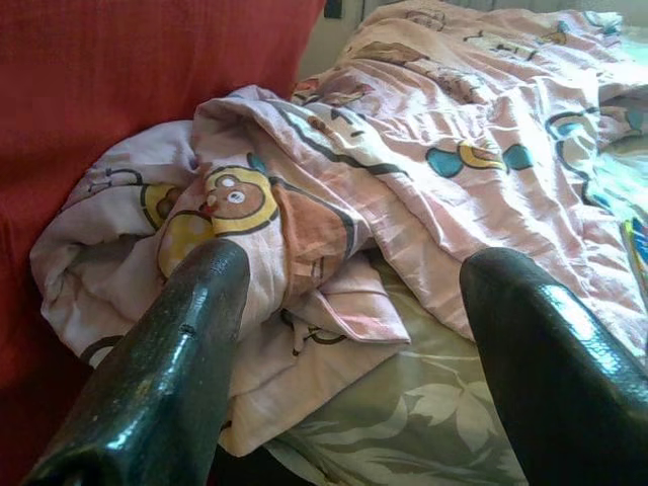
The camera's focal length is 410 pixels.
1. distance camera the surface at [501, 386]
8.4 centimeters, roughly.
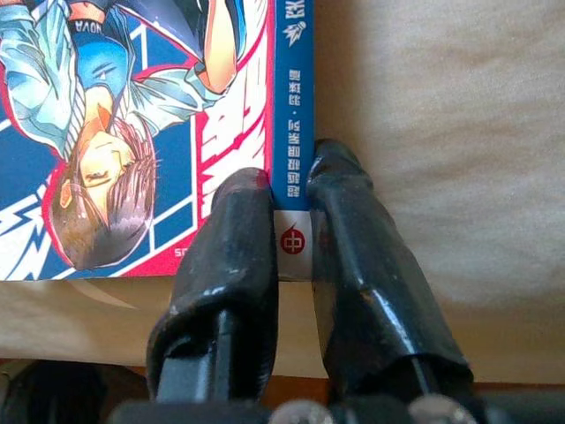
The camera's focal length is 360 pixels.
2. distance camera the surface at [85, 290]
16.4 centimeters, roughly.
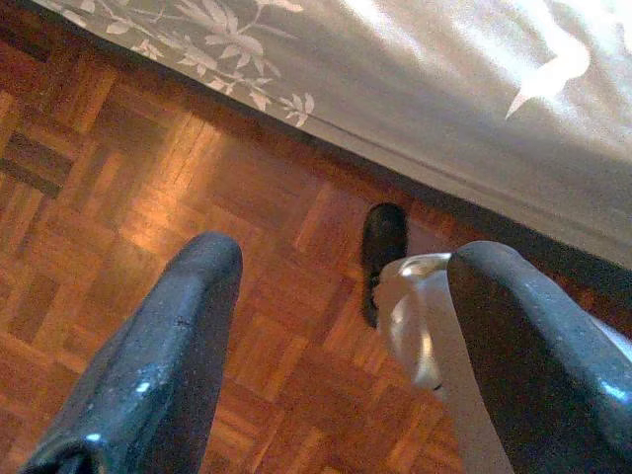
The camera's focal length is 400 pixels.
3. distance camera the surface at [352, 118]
38.4 centimeters, roughly.
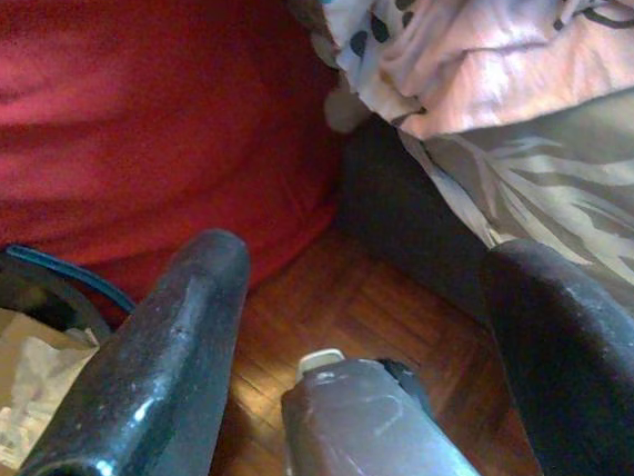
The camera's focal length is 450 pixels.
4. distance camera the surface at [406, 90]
29.0 centimeters, roughly.
